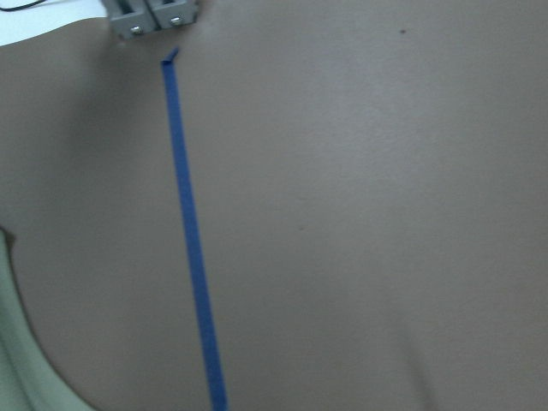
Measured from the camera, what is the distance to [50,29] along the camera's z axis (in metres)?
0.342

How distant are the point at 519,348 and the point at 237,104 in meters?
0.244

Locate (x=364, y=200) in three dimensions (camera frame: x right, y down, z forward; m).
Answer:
(0.061, -0.002, 0.269)

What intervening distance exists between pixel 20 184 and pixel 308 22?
257mm

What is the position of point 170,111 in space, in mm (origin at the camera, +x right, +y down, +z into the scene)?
(-80, -71, 305)

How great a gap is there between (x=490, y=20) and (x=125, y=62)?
290 millimetres

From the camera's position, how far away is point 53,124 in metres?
0.312

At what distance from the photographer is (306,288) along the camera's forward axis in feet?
0.833

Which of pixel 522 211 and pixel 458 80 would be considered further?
pixel 458 80

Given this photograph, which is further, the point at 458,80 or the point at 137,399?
the point at 458,80

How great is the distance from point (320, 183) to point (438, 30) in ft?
0.511

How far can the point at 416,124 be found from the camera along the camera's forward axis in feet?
0.927

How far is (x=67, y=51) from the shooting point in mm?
333

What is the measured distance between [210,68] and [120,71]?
7.5 centimetres

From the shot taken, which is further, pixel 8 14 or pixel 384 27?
pixel 8 14

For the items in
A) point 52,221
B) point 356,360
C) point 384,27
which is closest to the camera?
point 356,360

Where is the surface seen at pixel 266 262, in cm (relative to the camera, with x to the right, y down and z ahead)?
(-0.6, 3.9, 26.2)

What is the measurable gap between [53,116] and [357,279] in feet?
0.869

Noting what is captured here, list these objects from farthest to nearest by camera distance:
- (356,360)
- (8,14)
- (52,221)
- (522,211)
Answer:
(8,14), (52,221), (522,211), (356,360)

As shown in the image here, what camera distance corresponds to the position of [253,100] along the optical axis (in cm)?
30.1

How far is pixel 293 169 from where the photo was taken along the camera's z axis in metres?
0.281

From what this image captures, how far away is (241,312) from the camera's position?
253 millimetres

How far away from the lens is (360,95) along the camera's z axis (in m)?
0.294
